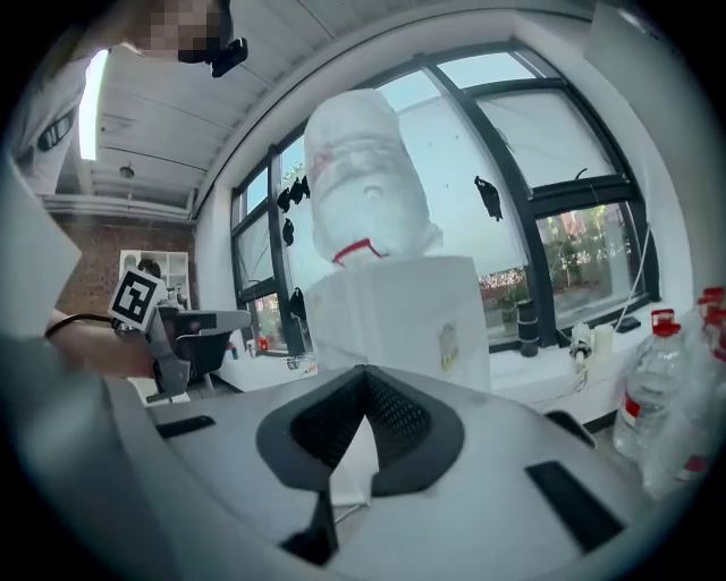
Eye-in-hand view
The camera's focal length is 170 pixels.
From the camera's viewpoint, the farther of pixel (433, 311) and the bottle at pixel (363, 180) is the bottle at pixel (363, 180).
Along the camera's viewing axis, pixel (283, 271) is 1.437 m out.
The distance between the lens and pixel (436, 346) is 0.217 m.
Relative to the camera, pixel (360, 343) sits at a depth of 0.189 m.
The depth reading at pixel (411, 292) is 0.205 m.
